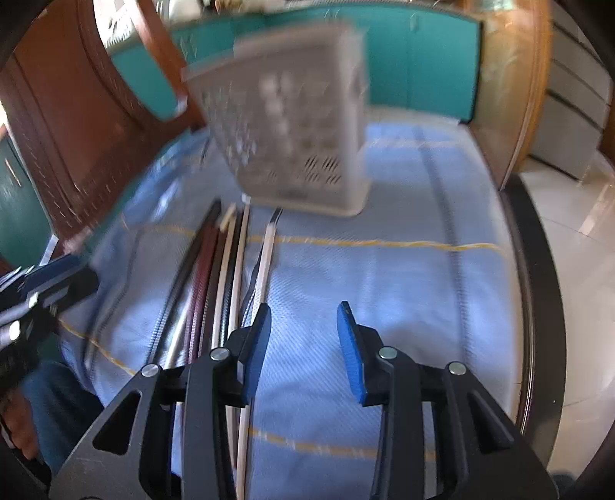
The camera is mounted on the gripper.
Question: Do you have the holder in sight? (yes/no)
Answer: yes

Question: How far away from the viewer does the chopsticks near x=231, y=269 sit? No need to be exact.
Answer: I'd estimate 196 mm.

